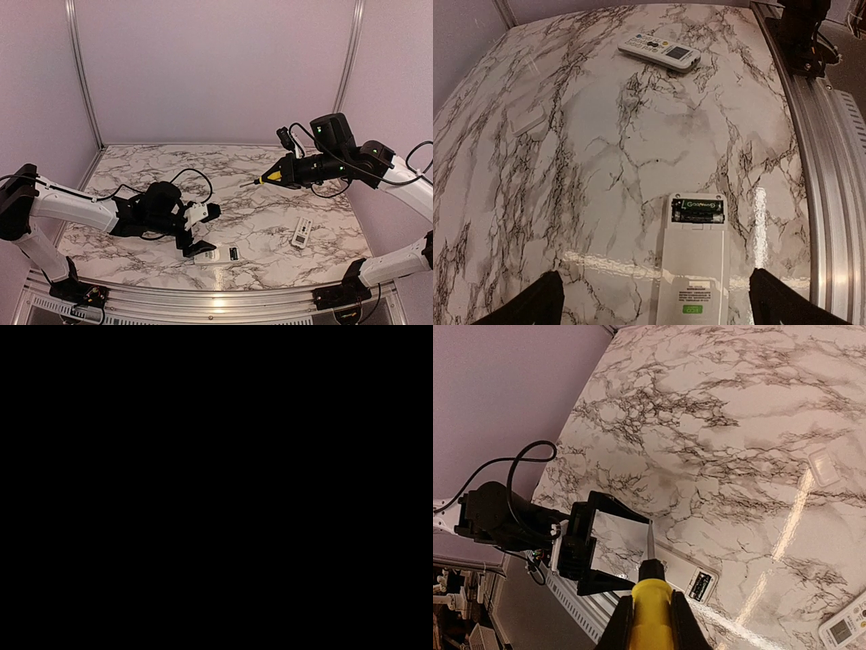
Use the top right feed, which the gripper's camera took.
need to line up on the small flat grey cover plate at (x=527, y=121), how much each way
Roughly is fine. 7 inches to the left, 1 inch up
Distance the end effector must still advance to draw level with the small flat grey cover plate at (x=527, y=121)? Roughly is fine. ~9 inches
What is the current distance between the fingertips and the aluminium rail at (x=818, y=169)? Roughly is fine. ~9 inches
